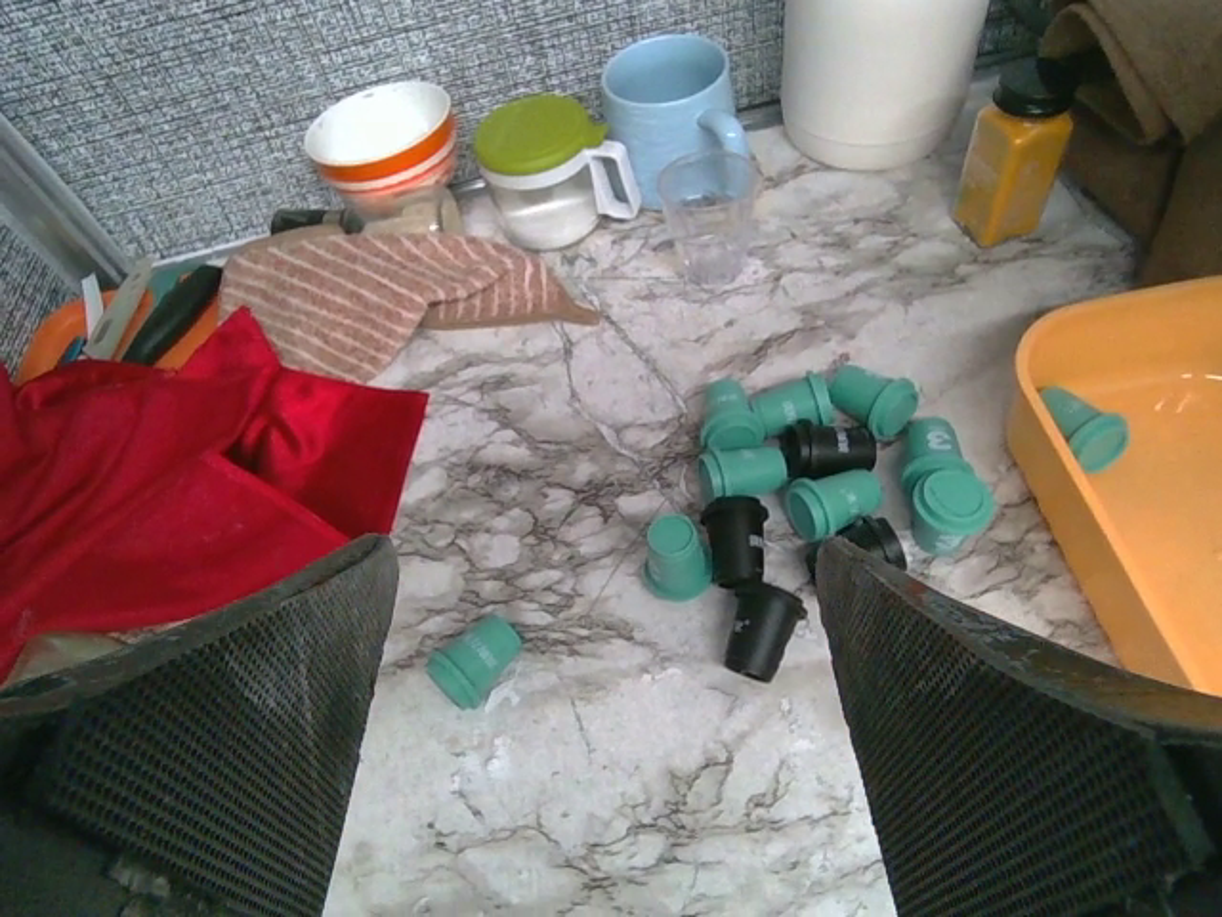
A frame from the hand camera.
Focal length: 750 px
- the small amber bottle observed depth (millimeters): 434
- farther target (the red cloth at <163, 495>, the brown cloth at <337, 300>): brown cloth
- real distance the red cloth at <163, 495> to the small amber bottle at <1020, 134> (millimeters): 535
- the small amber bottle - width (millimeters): 53
